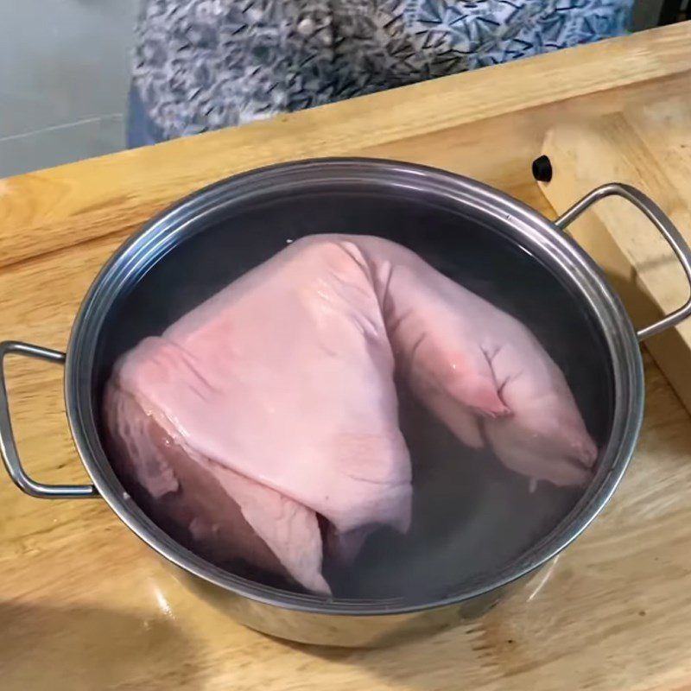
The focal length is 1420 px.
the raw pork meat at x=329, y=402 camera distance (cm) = 74
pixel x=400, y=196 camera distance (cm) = 82
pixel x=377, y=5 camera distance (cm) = 105
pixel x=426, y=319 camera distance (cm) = 79
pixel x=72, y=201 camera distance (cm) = 88
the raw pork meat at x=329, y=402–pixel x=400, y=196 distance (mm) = 144
